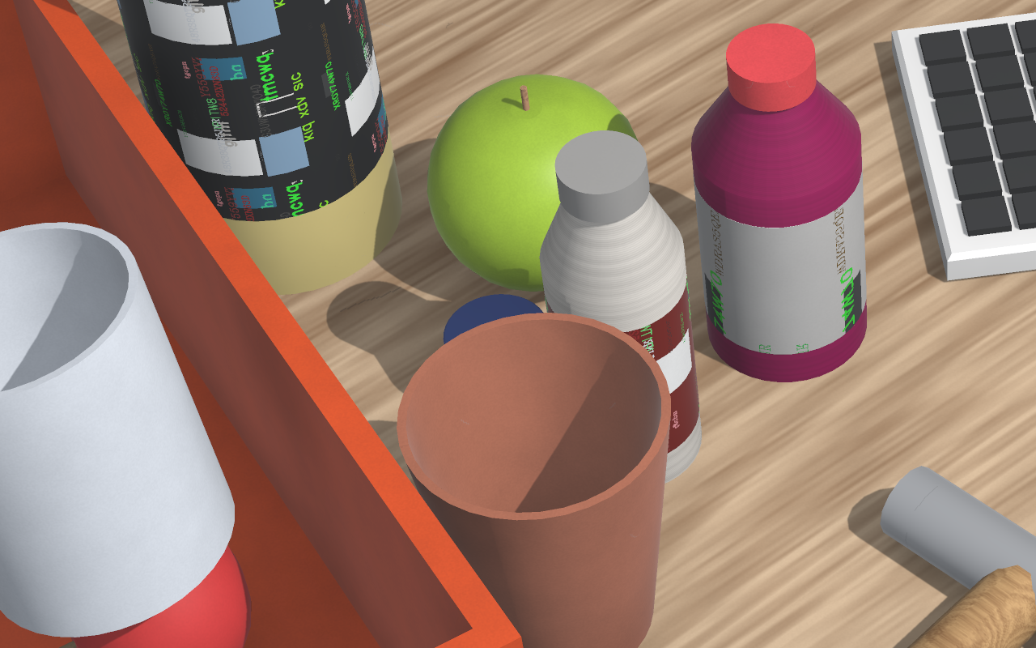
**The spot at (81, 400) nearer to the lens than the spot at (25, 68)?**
Yep.

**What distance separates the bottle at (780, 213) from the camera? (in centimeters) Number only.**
100.8

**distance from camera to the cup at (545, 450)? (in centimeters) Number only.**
100.1

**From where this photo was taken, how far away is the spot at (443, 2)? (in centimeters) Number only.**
123.7

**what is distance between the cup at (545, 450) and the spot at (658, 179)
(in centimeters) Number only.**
18.5

